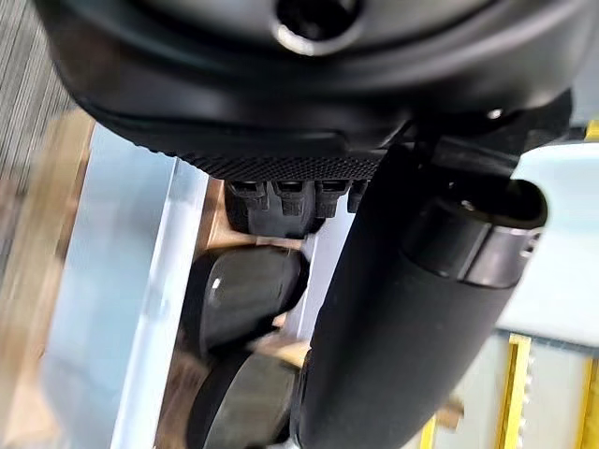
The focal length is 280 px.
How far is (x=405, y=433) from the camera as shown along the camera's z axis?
76 millimetres

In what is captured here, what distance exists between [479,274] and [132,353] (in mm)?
258

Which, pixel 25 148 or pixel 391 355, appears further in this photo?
pixel 25 148

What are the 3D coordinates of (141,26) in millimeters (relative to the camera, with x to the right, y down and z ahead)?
(-26, -31, 42)

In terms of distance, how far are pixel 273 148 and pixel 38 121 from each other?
26.33 inches

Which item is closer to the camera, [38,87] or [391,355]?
[391,355]

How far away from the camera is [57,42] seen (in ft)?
0.149

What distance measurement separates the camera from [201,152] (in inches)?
2.53

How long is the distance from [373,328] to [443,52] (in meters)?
0.054

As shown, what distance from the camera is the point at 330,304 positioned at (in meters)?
0.073

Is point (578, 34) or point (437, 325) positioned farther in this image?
point (437, 325)

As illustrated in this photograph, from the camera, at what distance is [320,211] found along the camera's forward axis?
0.167 meters

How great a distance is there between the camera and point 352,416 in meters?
0.074

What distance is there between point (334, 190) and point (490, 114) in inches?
3.54

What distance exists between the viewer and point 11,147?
0.465 meters

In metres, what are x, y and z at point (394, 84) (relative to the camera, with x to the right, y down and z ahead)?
(0.013, -0.025, 0.047)

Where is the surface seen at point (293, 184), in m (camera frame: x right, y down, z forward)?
(-0.011, -0.024, 0.132)

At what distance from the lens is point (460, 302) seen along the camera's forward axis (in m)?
0.059

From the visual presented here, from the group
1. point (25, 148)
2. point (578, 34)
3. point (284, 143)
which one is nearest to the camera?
point (578, 34)

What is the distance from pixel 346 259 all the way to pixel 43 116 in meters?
0.685

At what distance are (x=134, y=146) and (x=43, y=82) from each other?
0.345 m

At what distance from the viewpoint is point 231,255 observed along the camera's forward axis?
384mm

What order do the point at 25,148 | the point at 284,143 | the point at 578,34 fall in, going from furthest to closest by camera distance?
the point at 25,148
the point at 284,143
the point at 578,34
